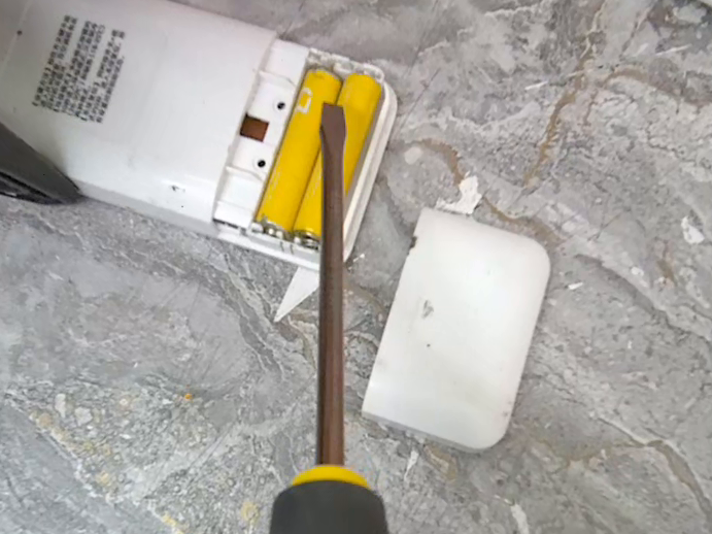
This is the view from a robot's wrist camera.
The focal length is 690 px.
extra depth of the point at <611, 42> over the point at <553, 444>: 0.033 m
the point at <420, 300> depth (from camera): 0.176 m
depth to the point at <184, 242>: 0.197 m
nearer item, the point at <527, 12> vs the point at <638, 393>: the point at <638, 393>
distance from camera to the point at <24, 113>: 0.190 m
distance between the point at <611, 42> and the point at <553, 444>: 0.107 m
